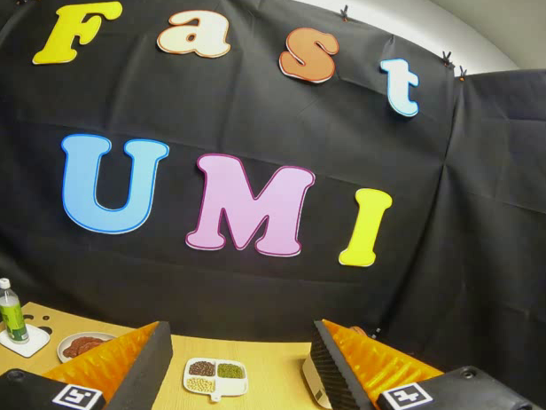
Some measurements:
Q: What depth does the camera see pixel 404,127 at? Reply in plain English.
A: Pixel 404,127 is at a depth of 903 millimeters.
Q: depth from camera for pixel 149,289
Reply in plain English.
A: Measured from the camera, pixel 149,289 is 826 millimeters away.
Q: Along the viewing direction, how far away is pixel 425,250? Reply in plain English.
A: Pixel 425,250 sits 990 millimeters from the camera.
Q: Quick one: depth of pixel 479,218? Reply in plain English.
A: Pixel 479,218 sits 848 millimeters from the camera.
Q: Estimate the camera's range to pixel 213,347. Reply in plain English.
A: By my estimate, pixel 213,347 is 768 millimeters from the camera.
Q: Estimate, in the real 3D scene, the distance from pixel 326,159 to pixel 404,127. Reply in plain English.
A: Taking depth into account, pixel 326,159 and pixel 404,127 are 333 millimeters apart.
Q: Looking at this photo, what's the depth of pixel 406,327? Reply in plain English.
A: The z-distance from the camera to pixel 406,327 is 979 millimeters.
